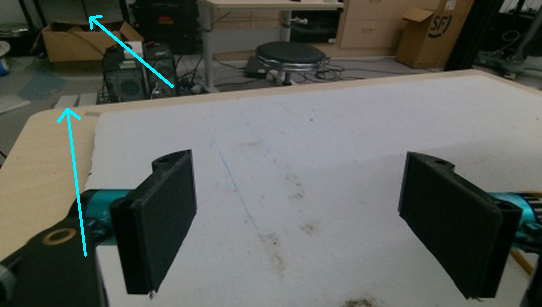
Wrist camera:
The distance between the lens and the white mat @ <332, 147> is 35.2 centimetres.
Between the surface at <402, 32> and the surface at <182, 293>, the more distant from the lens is the surface at <402, 32>.
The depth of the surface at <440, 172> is 8.4 centimetres.
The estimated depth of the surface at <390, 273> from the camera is 21.5 centimetres.
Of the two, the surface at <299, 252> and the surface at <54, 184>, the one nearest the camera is the surface at <299, 252>.
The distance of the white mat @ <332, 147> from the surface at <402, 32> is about 316.2 centimetres.
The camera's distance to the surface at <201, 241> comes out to 22.7 centimetres.
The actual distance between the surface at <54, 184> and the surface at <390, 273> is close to 33.0 centimetres.
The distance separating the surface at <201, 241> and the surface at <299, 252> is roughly 8.1 centimetres.
